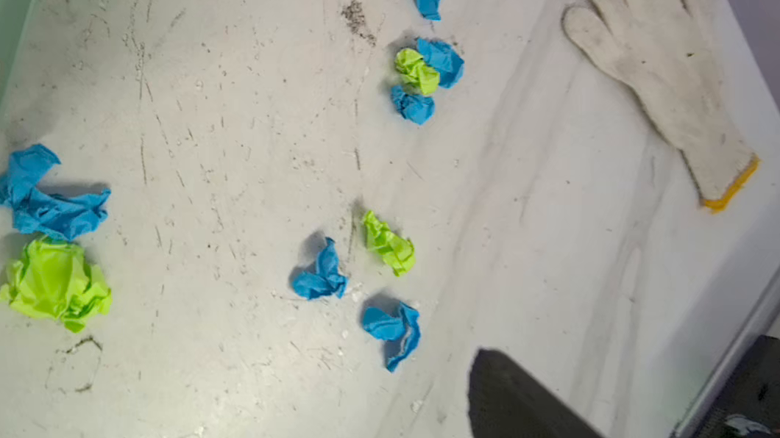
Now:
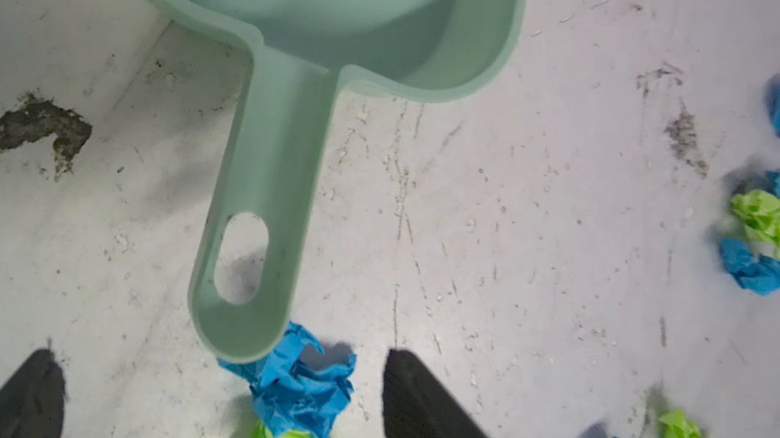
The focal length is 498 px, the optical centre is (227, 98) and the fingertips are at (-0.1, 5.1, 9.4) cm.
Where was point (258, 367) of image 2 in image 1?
[6, 181]
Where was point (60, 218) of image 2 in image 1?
out of view
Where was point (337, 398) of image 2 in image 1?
[89, 215]
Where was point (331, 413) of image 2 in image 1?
[81, 224]
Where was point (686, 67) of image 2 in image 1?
out of view
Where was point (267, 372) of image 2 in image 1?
[16, 187]
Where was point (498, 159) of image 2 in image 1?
[216, 36]
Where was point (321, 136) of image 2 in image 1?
out of view
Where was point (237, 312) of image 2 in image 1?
out of view
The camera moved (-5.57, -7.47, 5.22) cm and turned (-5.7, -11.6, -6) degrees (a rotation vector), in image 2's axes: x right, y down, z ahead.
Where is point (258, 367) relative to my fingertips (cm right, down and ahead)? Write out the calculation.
Same point in image 1: (6, 181)
Lens distortion: small
Corrected for the turn = (6, 181) rotated by (5.7, 11.6, 6) degrees = (115, 110)
Shift in y = 110 - 367 = -257 px
Pixels from centre = 110 - 98 = 12 px
Depth = (focal length * move down - pixels from centre * move ahead) / shift = (498 * (-7.47) - 12 * 5.22) / (-257) = (-3720.06 - 62.64) / (-257) = -3782.7 / (-257) = 14.7 cm
Right of the camera ~ 0.9 cm
Down from the camera ~ 7.4 cm
From the fingertips = (right, down, depth) - fingertips = (0.9, 7.4, 14.7) - (-0.1, 5.1, 9.4) = (1.0, 2.3, 5.3) cm
If I closed now, would that point be between the fingertips? no
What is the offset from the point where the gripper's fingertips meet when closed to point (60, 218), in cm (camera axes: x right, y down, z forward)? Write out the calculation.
Same point in image 1: out of view, so can't triangulate
Estimated depth ~ 16.7 cm
Right of the camera ~ -5.6 cm
Down from the camera ~ 3.8 cm
From the fingertips = (right, down, depth) - fingertips = (-5.6, 3.8, 16.7) - (-0.1, 5.1, 9.4) = (-5.5, -1.3, 7.3) cm
If I closed now, would that point be between the fingertips? no
